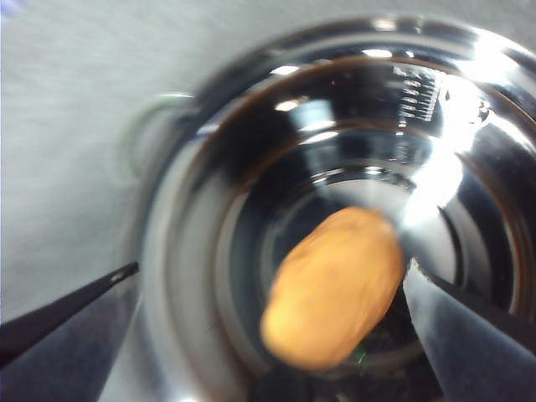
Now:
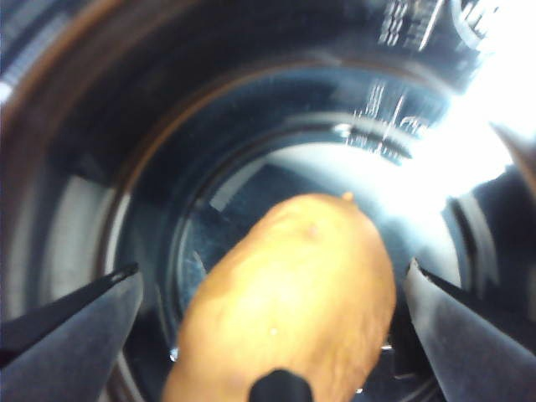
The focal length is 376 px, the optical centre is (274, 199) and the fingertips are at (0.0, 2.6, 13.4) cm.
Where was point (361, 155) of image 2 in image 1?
[386, 186]
